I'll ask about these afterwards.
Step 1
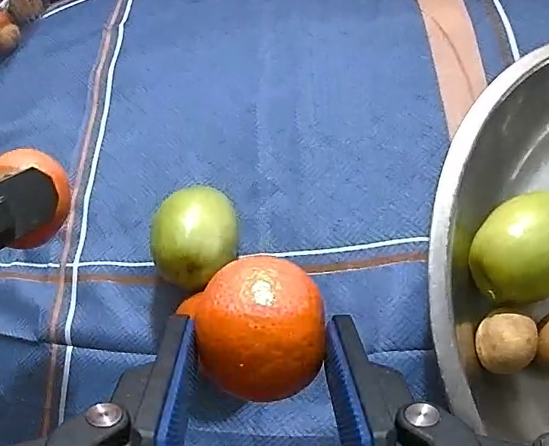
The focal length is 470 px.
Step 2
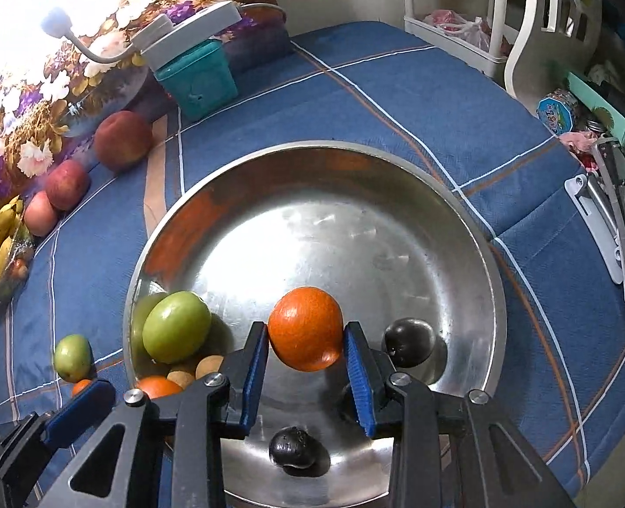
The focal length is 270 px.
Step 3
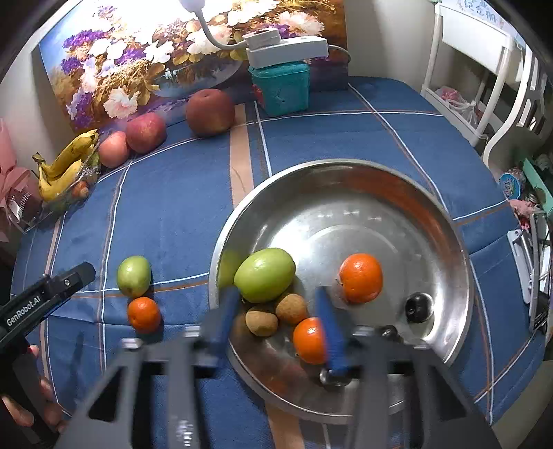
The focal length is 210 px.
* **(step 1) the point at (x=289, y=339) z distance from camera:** 11.1 cm
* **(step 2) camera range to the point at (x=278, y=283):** 17.5 cm
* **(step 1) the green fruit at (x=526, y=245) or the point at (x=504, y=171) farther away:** the point at (x=504, y=171)
